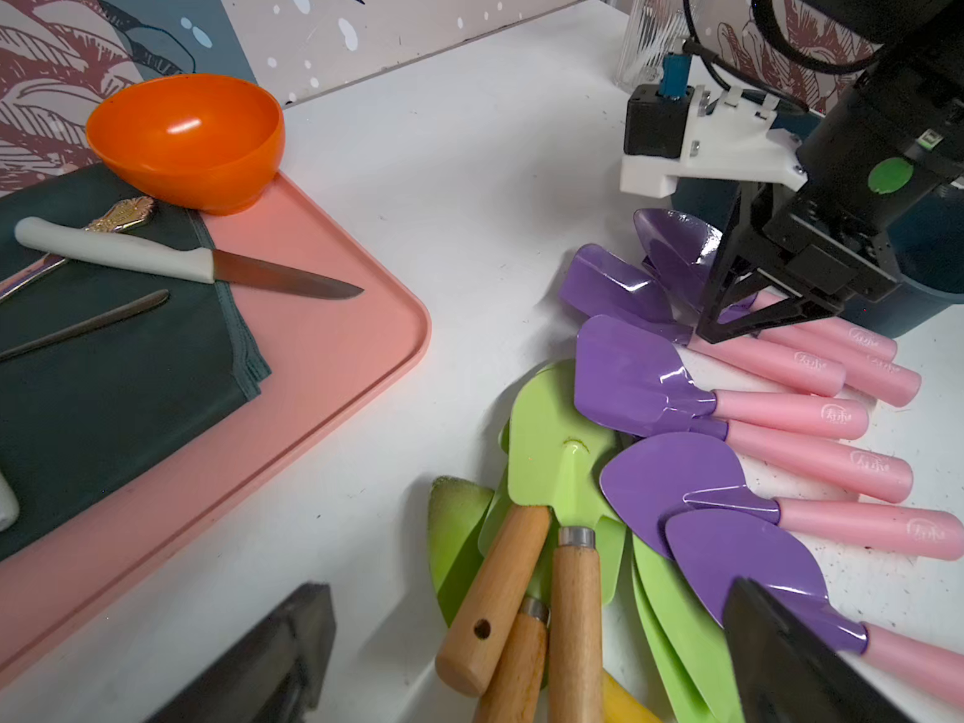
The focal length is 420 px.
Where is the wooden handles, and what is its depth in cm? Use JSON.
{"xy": [577, 617], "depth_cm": 18.1}
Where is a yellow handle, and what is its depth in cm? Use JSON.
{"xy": [632, 713], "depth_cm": 17.5}
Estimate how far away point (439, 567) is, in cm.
19.9
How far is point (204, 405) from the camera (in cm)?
22.9
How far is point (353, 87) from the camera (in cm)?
43.8
